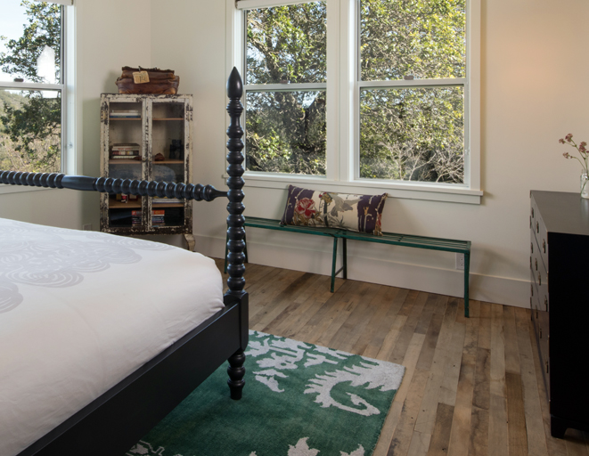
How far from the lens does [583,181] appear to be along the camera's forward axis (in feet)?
8.82

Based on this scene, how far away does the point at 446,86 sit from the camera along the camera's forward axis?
3.35 meters

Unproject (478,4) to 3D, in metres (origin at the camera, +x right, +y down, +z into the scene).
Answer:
(1.22, -1.49, 3.08)

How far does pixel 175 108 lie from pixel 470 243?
262cm

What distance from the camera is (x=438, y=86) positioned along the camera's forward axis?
3379 mm

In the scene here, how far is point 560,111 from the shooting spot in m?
2.96

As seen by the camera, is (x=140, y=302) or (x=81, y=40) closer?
(x=140, y=302)

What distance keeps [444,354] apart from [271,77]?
2.69 m

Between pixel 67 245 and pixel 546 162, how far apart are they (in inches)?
112

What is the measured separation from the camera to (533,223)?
2.71 meters

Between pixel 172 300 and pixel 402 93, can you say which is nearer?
pixel 172 300

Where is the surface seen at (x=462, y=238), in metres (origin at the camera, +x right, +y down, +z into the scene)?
(1.21, 0.07, 3.35)

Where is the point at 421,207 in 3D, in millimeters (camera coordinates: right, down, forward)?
(942, -149, 3459)

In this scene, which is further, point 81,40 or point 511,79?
point 81,40

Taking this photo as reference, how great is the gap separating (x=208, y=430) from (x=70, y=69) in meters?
3.31

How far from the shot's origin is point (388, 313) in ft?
10.1

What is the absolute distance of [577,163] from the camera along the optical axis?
9.62 feet

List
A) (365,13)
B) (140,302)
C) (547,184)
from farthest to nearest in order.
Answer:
(365,13) > (547,184) > (140,302)

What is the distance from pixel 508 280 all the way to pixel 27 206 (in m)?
3.66

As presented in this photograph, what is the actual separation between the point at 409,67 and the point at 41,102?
9.58 feet

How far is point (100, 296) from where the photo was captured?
1.33 metres

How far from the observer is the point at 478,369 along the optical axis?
235 cm

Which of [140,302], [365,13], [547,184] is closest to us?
[140,302]
